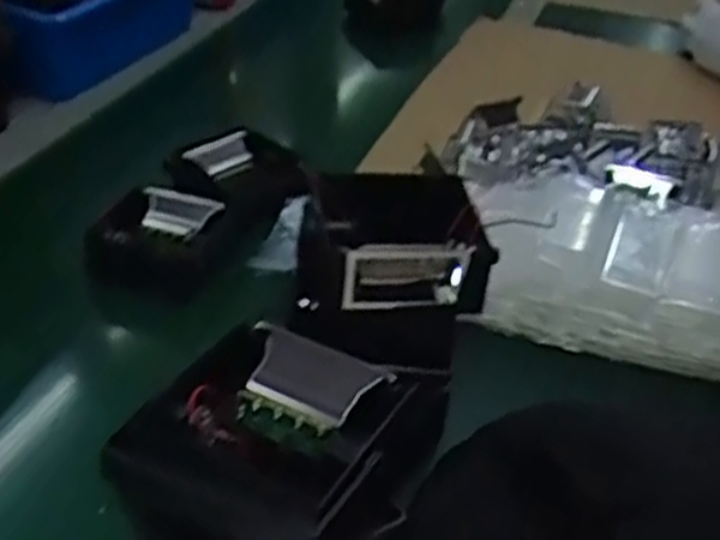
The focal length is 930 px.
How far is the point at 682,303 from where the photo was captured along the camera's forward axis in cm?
54.3

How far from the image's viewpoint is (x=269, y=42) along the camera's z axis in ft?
3.300

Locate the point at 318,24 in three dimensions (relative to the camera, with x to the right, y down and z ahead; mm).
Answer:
(-46, -273, 1036)

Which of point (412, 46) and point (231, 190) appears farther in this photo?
point (412, 46)

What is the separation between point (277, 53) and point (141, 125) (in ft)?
0.652

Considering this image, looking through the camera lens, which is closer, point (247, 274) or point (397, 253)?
point (397, 253)

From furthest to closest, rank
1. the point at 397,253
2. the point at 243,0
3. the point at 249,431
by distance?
the point at 243,0, the point at 397,253, the point at 249,431

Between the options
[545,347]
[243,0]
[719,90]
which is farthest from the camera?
[243,0]

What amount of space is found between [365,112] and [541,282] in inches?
26.13

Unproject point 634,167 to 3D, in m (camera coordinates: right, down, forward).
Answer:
(0.219, -0.082, 0.734)

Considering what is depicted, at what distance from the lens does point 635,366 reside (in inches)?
24.59

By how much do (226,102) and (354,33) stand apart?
0.181 m

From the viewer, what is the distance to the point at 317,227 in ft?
1.552

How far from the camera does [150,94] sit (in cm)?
91.2

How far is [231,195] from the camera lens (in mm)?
705

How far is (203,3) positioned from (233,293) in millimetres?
432

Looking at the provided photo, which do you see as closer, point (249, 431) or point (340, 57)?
point (249, 431)

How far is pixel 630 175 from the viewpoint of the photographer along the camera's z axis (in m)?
0.743

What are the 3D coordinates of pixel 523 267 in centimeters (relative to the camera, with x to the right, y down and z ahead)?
(10.5, -0.2, 59.5)

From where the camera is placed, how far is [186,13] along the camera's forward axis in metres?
0.943

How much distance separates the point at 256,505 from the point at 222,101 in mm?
738

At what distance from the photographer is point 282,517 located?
32.8 centimetres
